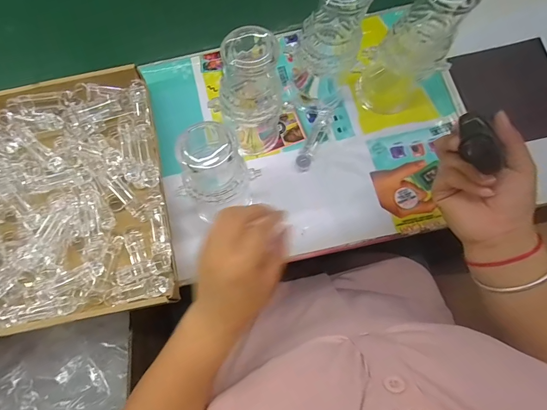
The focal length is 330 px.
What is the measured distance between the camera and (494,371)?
272mm

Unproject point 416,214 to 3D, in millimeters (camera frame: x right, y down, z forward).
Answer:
(183, 12, 462)

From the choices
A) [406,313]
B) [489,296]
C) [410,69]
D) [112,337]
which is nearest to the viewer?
[489,296]

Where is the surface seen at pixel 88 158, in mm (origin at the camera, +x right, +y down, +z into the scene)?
(-256, -65, 430)

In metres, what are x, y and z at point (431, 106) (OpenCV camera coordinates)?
(0.219, -0.139, 0.506)

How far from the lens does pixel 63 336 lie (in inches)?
23.95

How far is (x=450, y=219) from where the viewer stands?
14.23 inches

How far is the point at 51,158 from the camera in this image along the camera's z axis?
1.342ft

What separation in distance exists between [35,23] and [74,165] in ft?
1.105

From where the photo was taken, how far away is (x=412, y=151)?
0.485 meters

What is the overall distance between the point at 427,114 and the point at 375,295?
0.899 ft

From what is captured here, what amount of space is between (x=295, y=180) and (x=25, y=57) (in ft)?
1.819

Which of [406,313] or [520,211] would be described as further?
[406,313]

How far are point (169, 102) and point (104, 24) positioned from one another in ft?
0.941

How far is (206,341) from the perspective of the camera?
1.023 ft

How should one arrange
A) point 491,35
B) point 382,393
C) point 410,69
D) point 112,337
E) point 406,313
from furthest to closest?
point 491,35 → point 112,337 → point 406,313 → point 410,69 → point 382,393

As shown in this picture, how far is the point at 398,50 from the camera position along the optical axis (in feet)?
1.290

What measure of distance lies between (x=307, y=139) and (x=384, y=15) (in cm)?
26.7

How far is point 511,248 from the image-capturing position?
34.4 centimetres

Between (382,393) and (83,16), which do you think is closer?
(382,393)

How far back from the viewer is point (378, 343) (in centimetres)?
31.2

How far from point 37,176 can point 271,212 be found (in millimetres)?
329

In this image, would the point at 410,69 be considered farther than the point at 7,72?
No
